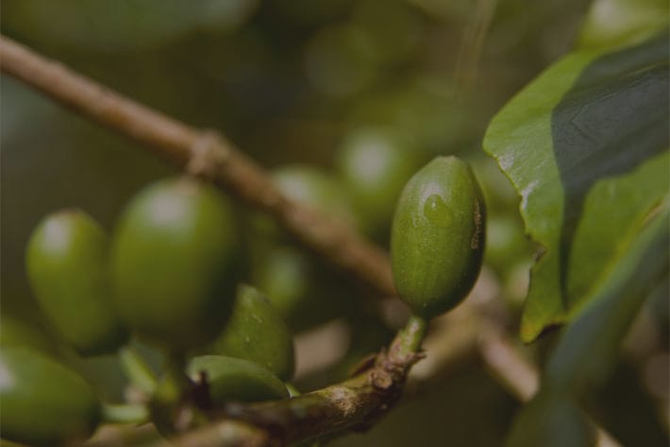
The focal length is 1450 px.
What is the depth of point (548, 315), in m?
0.142
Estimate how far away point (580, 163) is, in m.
0.142
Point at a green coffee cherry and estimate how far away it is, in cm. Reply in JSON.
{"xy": [175, 263], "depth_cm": 12.5}
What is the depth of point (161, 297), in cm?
12.7
